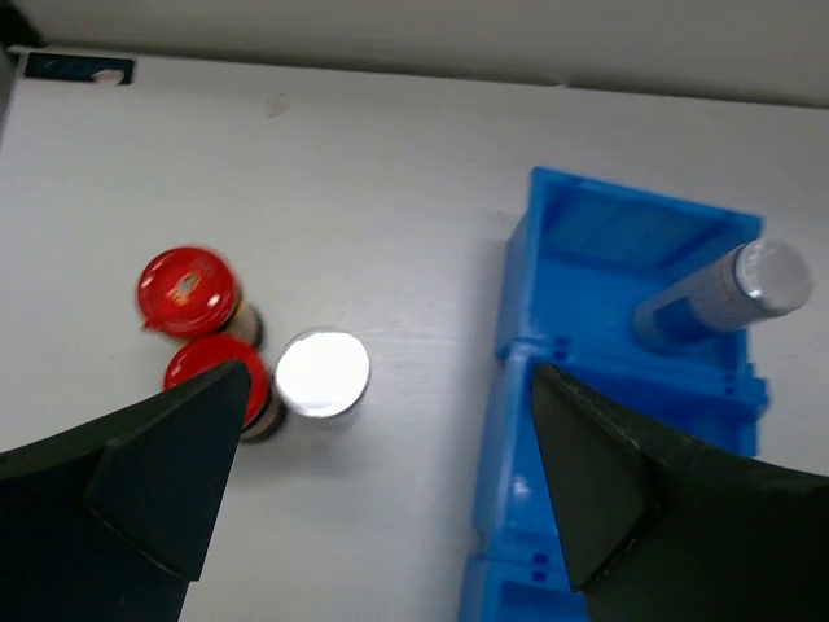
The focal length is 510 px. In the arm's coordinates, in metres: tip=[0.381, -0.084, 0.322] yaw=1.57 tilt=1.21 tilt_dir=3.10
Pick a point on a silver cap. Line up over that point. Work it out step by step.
Silver cap: at (772, 275)
Where the gripper would land: (358, 448)
Gap right in the image ≈ 0.292 m
Gap up in the image ≈ 0.115 m
Image right, in the arm's axes = (cos(yaw), sin(yaw)) = (cos(1.57), sin(1.57)) = (0.001, 1.000)
Image up, in the arm's axes = (-sin(yaw), cos(yaw)) = (-1.000, 0.001)
Move = gap right × image right + gap up × image up = 0.292 × (0.001, 1.000) + 0.115 × (-1.000, 0.001) = (-0.115, 0.292) m
New position = tip + move = (0.381, -0.084) + (-0.115, 0.292) = (0.266, 0.208) m
Distance to move = √((-0.115)² + 0.292²) = 0.314 m
Already lined up (within 0.02 m)? 0.314 ≥ 0.02, so no
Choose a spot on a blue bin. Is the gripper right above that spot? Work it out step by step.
Blue bin: at (593, 246)
Where the gripper would land: (358, 448)
Gap right in the image ≈ 0.227 m
Gap up in the image ≈ 0.196 m
Image right, in the arm's axes = (cos(yaw), sin(yaw)) = (cos(1.57), sin(1.57)) = (0.001, 1.000)
Image up, in the arm's axes = (-sin(yaw), cos(yaw)) = (-1.000, 0.001)
Move = gap right × image right + gap up × image up = 0.227 × (0.001, 1.000) + 0.196 × (-1.000, 0.001) = (-0.196, 0.227) m
New position = tip + move = (0.381, -0.084) + (-0.196, 0.227) = (0.185, 0.143) m
Distance to move = √((-0.196)² + 0.227²) = 0.300 m
Lined up (within 0.02 m)? 0.300 ≥ 0.02, so no
